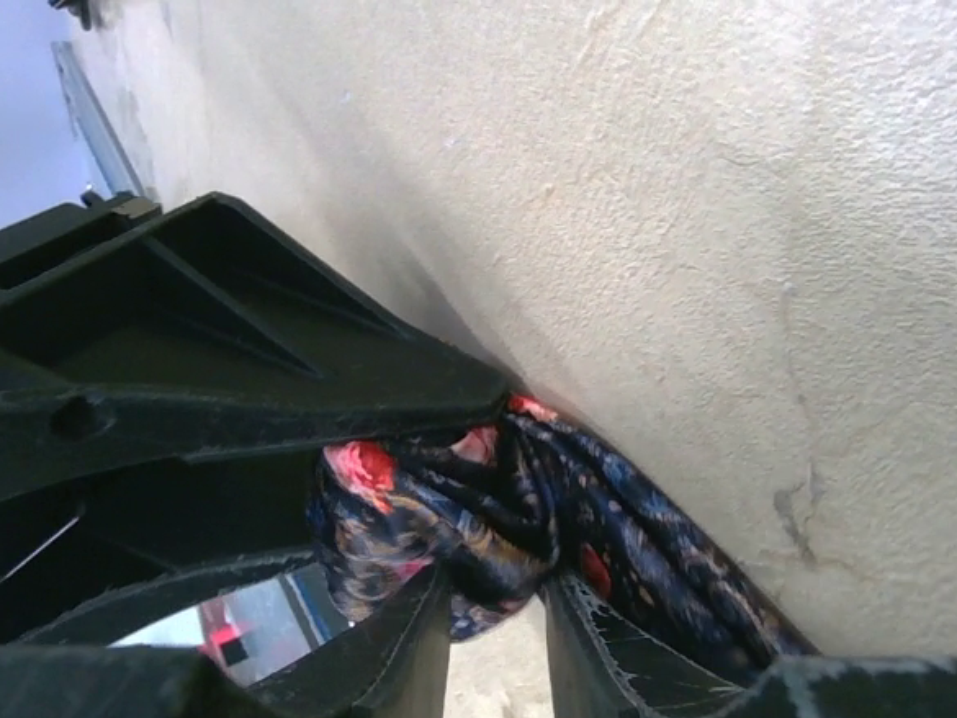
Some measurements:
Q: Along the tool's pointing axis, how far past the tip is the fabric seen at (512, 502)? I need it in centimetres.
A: 1.0 centimetres
